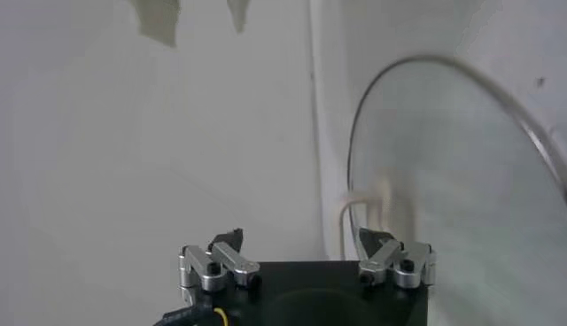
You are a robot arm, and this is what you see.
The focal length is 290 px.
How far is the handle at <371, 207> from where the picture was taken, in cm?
Close to 33 centimetres.

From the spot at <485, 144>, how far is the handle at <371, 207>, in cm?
My estimate is 18 centimetres.

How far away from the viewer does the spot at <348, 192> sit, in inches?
The depth is 16 inches.

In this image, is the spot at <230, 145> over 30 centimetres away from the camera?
yes

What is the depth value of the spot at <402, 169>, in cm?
Roughly 25 centimetres from the viewpoint.

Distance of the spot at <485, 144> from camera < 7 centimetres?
no

